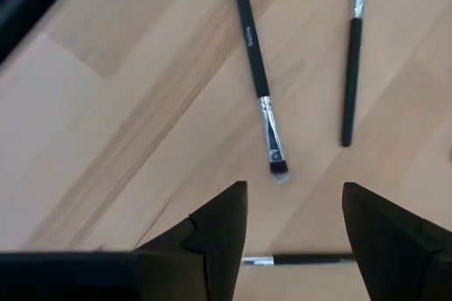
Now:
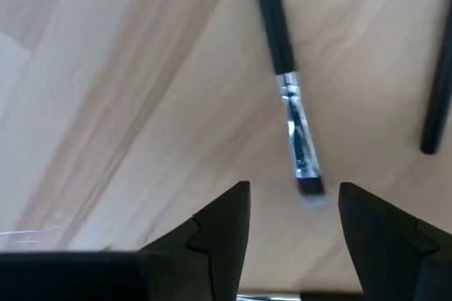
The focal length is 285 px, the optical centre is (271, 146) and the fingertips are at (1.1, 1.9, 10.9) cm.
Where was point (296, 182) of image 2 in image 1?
[269, 165]
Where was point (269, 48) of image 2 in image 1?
[254, 83]
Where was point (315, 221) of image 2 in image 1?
[282, 194]
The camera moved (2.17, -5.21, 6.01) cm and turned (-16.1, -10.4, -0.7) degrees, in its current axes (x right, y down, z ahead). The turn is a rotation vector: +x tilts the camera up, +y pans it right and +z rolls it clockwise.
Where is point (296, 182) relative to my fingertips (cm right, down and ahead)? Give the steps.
Same point in image 1: (269, 165)
Lens distortion: small
Corrected for the turn = (269, 165) rotated by (16.1, 10.4, 0.7) degrees = (322, 84)
Disparity in y = 84 − 182 = -98 px
Pixels from centre = 84 − 146 = -62 px
Depth = (focal length × move down − pixels from centre × move ahead) ÷ disparity = (285 × (-5.21) − (-62) × 6.01) ÷ (-98) = (-1484.85 − (-372.62)) ÷ (-98) = -1112.23 ÷ (-98) = 11.3 cm
Right of the camera = (x − centre x) × depth ÷ focal length = (296 − 271) × 11.3 ÷ 285 = 1.0 cm
Down from the camera = (y − centre y) × depth ÷ focal length = (182 − 146) × 11.3 ÷ 285 = 1.4 cm
From the fingertips = (right, down, depth) − fingertips = (1.0, 1.4, 11.3) − (1.1, 1.9, 10.9) = (-0.1, -0.5, 0.4) cm
Between the fingers? maybe
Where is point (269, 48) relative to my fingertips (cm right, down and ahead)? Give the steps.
Same point in image 1: (254, 83)
Lens distortion: small
Corrected for the turn = (254, 83) rotated by (16.1, 10.4, 0.7) degrees = (309, -10)
Disparity in y = -10 − 48 = -58 px
Pixels from centre = -10 − 146 = -156 px
Depth = (focal length × move down − pixels from centre × move ahead) ÷ disparity = (285 × (-5.21) − (-156) × 6.01) ÷ (-58) = (-1484.85 − (-937.56)) ÷ (-58) = -547.29 ÷ (-58) = 9.4 cm
Right of the camera = (x − centre x) × depth ÷ focal length = (269 − 271) × 9.4 ÷ 285 = -0.1 cm
Down from the camera = (y − centre y) × depth ÷ focal length = (48 − 146) × 9.4 ÷ 285 = -3.2 cm
From the fingertips = (right, down, depth) − fingertips = (-0.1, -3.2, 9.4) − (1.1, 1.9, 10.9) = (-1.2, -5.1, -1.5) cm
Between the fingers? no
